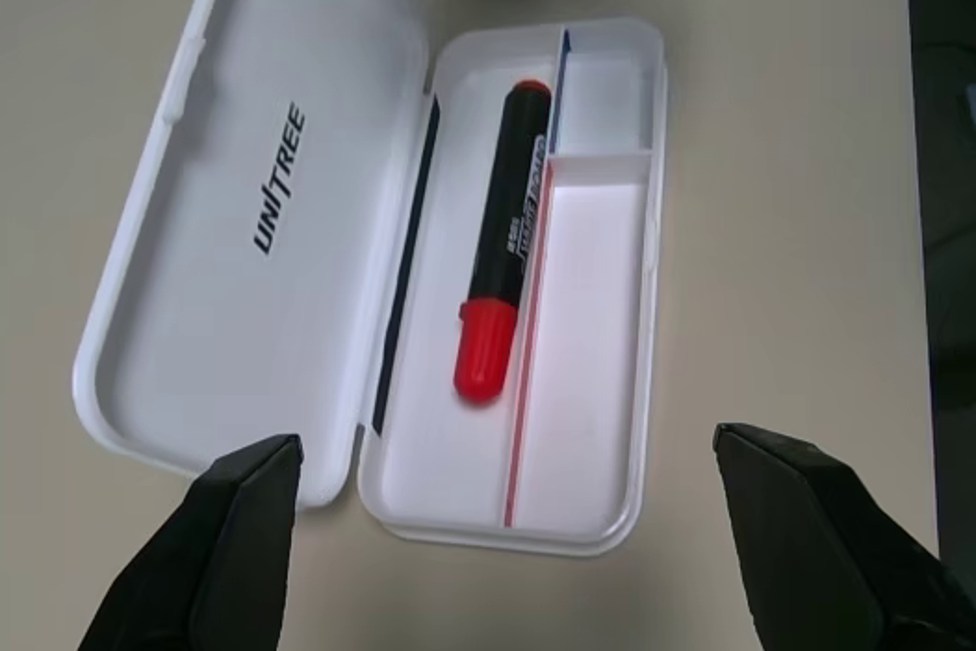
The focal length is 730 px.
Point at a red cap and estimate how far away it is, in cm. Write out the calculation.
Pixel: (490, 321)
Endpoints: (481, 403), (490, 300)
Span in pixels = √((490 - 481)² + (403 - 300)²) = 103 px
Physical span ≈ 3.4 cm
Distance from the camera = focal length × physical span / span in pixels = 730 × 3.4 / 103 = 24.1 cm
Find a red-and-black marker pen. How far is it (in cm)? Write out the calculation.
Pixel: (514, 191)
Endpoints: (482, 237), (529, 246)
Span in pixels = √((529 - 482)² + (246 - 237)²) = 48 px
Physical span ≈ 1.6 cm
Distance from the camera = focal length × physical span / span in pixels = 730 × 1.6 / 48 = 24.3 cm
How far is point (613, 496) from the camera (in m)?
0.228
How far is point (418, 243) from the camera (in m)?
0.275
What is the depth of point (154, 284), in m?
0.193
